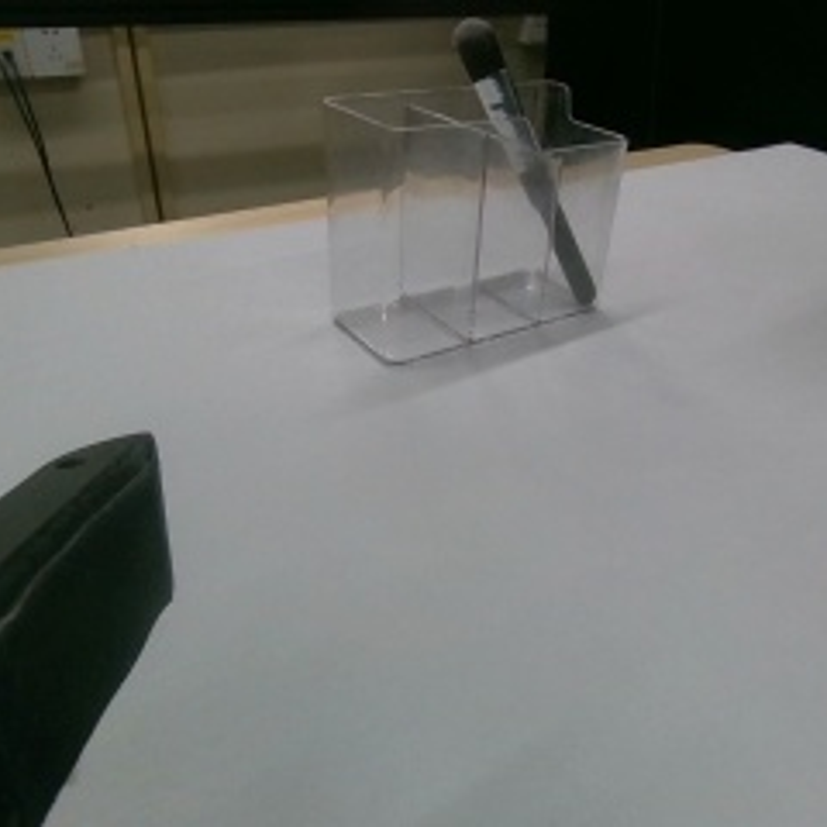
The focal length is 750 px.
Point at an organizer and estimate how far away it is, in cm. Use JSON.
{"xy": [429, 242], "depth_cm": 30.2}
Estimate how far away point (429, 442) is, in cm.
28.1
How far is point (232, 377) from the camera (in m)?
0.314
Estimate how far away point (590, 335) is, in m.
0.359
